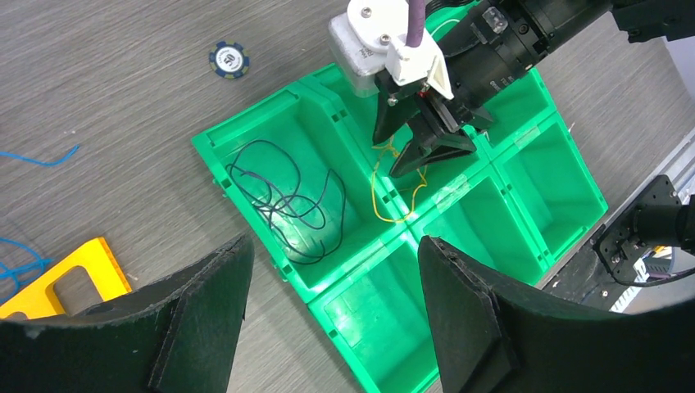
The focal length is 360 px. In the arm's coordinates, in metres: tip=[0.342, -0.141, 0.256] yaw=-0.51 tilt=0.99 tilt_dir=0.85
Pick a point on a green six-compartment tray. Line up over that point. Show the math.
Green six-compartment tray: at (510, 201)
Spot straight below the gripper: (274, 233)
Offset right in the picture: about 0.242 m
Offset up in the picture: about 0.035 m
Picture right, in the arm's axes = (cos(yaw), sin(yaw)) = (cos(-0.51), sin(-0.51)) = (0.873, -0.488)
Picture up, in the arm's axes = (-sin(yaw), cos(yaw)) = (0.488, 0.873)
Move = offset right * picture right + offset up * picture up = 0.242 * (0.873, -0.488) + 0.035 * (0.488, 0.873) = (0.228, -0.088) m
Target = tip + move = (0.342, -0.141) + (0.228, -0.088) = (0.570, -0.229) m
Distance to move = sqrt(0.228^2 + (-0.088)^2) = 0.244 m
Lined up before the move (within 0.02 m)? 0.244 >= 0.02, so no
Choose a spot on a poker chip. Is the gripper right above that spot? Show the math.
Poker chip: at (228, 59)
Spot straight below the gripper: (274, 233)
Offset right in the picture: about -0.052 m
Offset up in the picture: about 0.182 m
Picture right, in the arm's axes = (cos(yaw), sin(yaw)) = (cos(-0.51), sin(-0.51)) = (0.873, -0.488)
Picture up, in the arm's axes = (-sin(yaw), cos(yaw)) = (0.488, 0.873)
Move = offset right * picture right + offset up * picture up = -0.052 * (0.873, -0.488) + 0.182 * (0.488, 0.873) = (0.043, 0.184) m
Target = tip + move = (0.342, -0.141) + (0.043, 0.184) = (0.385, 0.043) m
Distance to move = sqrt(0.043^2 + 0.184^2) = 0.189 m
Lined up (within 0.02 m)? 0.189 >= 0.02, so no
